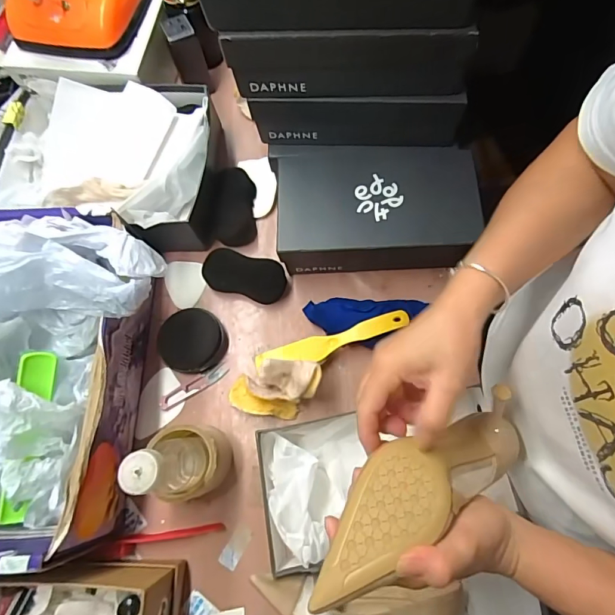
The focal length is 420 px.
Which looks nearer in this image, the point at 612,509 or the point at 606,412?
the point at 606,412

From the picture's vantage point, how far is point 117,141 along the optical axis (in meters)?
0.737

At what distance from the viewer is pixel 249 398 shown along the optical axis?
24.12 inches

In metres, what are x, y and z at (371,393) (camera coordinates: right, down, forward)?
(0.052, 0.065, 0.328)

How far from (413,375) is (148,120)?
63.6 cm

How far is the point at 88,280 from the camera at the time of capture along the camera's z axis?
48.8 cm

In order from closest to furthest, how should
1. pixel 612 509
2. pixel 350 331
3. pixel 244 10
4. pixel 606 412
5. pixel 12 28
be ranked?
pixel 606 412 → pixel 612 509 → pixel 244 10 → pixel 350 331 → pixel 12 28

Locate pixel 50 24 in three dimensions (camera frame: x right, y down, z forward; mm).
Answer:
(-387, -434, 662)

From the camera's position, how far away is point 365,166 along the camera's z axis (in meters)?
0.613

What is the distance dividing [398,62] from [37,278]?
0.475 meters

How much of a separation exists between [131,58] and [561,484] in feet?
2.683

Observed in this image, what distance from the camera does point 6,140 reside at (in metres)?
0.710

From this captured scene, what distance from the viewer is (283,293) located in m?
0.688

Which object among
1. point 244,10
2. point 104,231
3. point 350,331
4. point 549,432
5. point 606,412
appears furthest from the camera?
point 350,331

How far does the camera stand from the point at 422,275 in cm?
66.0

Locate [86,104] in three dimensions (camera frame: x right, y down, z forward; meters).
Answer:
(-0.344, -0.324, 0.689)

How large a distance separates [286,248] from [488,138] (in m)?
0.808

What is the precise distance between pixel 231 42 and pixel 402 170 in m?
0.281

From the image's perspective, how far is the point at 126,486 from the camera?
43.6 cm

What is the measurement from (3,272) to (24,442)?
18.2 centimetres

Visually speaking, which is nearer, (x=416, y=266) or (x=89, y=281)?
(x=89, y=281)

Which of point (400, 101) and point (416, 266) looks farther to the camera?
point (416, 266)

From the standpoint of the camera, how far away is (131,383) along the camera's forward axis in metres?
0.616
